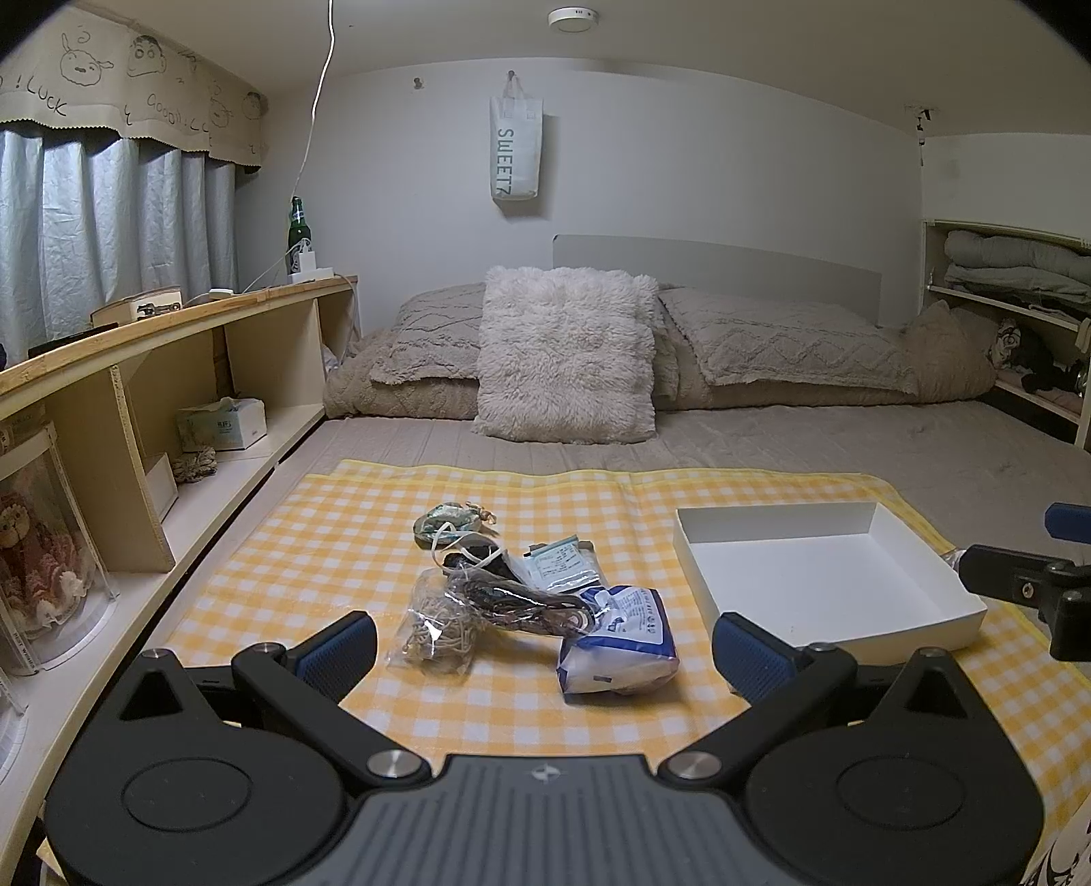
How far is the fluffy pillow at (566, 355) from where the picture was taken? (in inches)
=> 37.3 in
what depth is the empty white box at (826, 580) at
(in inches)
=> 21.3 in
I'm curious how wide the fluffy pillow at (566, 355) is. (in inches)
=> 13.8 in
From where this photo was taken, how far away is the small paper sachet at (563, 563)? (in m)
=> 0.563 m
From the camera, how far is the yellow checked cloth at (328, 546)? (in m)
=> 0.602 m
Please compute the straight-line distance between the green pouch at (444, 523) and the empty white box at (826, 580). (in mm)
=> 475 mm
